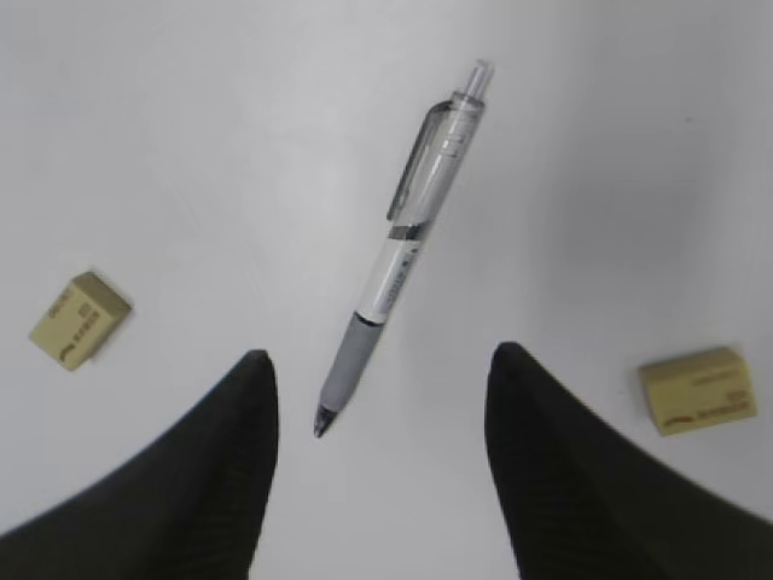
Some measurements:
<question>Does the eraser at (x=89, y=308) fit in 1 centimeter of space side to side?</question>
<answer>No.</answer>
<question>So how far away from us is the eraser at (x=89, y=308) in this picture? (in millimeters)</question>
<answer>About 218 millimeters.</answer>
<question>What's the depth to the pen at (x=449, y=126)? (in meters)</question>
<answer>About 0.193 meters.</answer>
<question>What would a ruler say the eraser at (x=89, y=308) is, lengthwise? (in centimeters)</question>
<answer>About 3.4 centimeters.</answer>
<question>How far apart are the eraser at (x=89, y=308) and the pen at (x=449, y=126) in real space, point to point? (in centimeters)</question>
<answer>About 14.5 centimeters.</answer>
